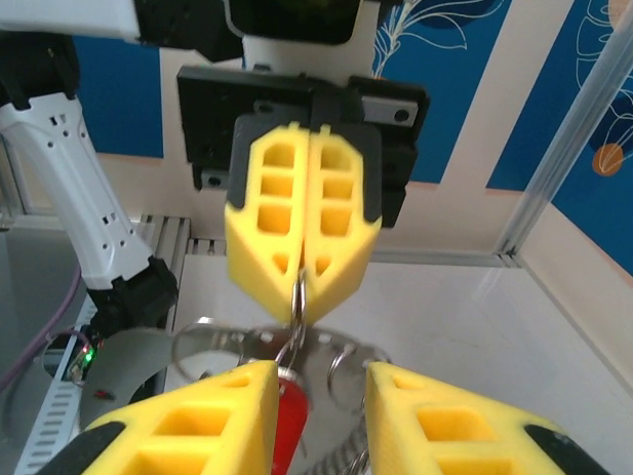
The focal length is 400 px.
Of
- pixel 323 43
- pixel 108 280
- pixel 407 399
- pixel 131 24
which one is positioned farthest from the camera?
pixel 108 280

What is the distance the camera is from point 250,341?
0.118 m

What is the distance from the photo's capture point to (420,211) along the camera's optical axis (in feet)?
2.846

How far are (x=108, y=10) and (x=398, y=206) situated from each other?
0.225 meters

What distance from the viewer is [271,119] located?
14.3 centimetres

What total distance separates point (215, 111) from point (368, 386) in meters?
0.118

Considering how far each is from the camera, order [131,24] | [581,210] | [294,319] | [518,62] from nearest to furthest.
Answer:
[294,319] < [131,24] < [518,62] < [581,210]

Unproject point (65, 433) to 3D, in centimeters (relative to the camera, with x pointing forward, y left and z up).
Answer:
(43.9, 27.6, -21.5)

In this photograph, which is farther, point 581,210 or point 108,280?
point 581,210

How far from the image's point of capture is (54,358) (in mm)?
505

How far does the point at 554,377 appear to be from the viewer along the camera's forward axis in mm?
635

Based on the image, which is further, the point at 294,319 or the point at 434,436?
the point at 294,319

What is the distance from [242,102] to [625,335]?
2.638ft

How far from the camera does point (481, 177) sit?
83.8 centimetres

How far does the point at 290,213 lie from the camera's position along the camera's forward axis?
0.126 metres

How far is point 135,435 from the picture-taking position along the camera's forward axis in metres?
0.061

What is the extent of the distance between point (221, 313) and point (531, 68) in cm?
67.5

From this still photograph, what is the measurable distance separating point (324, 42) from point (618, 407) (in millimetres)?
732

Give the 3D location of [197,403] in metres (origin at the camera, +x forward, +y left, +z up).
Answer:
(0.071, 0.021, -0.029)

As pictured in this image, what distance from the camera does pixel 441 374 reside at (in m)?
0.602

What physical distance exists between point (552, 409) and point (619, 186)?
0.415 meters

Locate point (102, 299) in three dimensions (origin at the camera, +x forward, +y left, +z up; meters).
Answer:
(0.429, 0.229, -0.066)

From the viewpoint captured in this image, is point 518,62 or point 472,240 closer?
point 518,62
